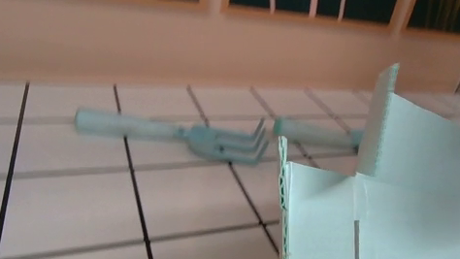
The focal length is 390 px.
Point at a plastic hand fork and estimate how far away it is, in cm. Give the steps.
Location: (211, 144)
Edge pixels: (78, 131), (268, 142)
Size in pixels = sqrt((268 - 78)^2 + (142 - 131)^2) = 190 px
True size ≈ 21.0 cm
Distance = focal length * true size / size in pixels = 390 * 21.0 / 190 = 43.1 cm
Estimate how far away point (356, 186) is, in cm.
15.5
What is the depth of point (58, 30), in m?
0.488
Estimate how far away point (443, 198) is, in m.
0.196
